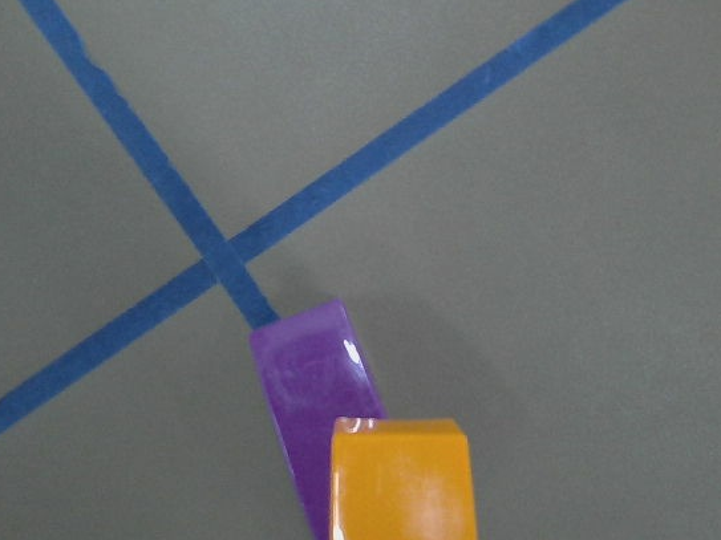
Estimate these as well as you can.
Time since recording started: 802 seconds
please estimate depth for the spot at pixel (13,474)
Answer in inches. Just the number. 8.1
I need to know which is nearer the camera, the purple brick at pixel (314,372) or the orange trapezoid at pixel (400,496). orange trapezoid
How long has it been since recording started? 802 seconds
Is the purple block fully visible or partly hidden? Partly hidden
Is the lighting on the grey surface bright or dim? Dim
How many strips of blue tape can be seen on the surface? There are two strips of blue tape.
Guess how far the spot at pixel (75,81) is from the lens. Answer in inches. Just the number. 8.2
